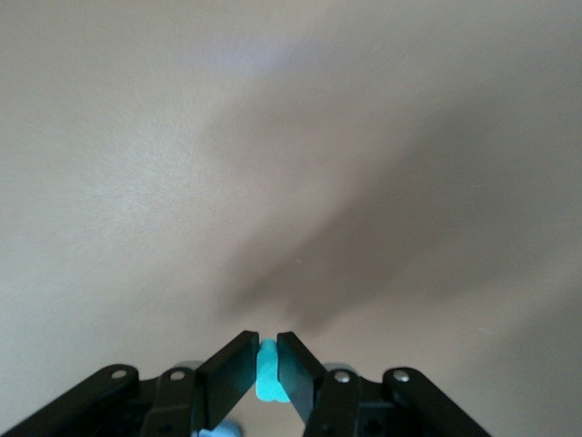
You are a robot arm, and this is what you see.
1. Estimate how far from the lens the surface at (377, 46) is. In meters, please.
0.164 meters
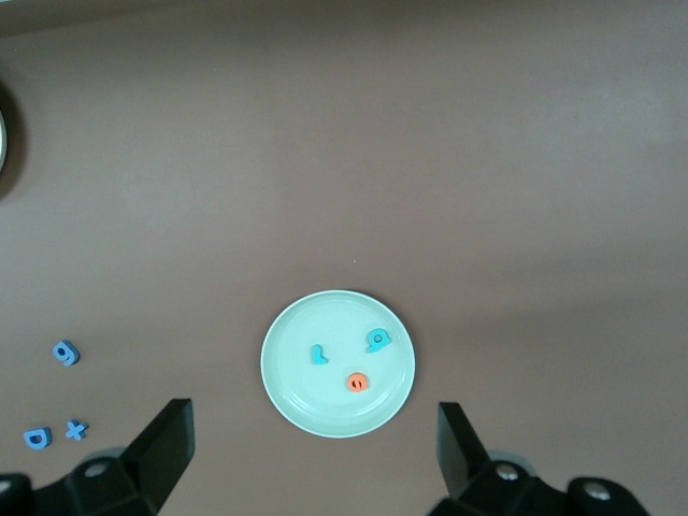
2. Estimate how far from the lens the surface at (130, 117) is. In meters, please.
0.533 meters
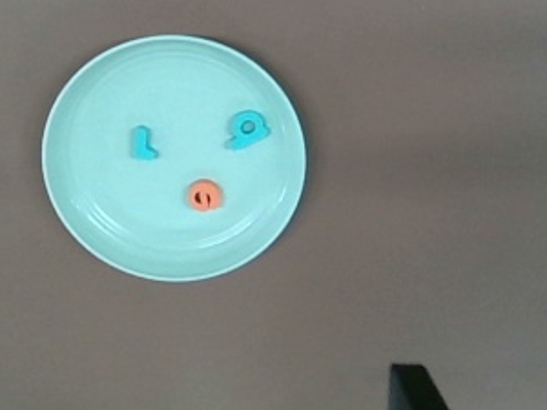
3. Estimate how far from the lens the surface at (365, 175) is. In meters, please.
0.565 meters
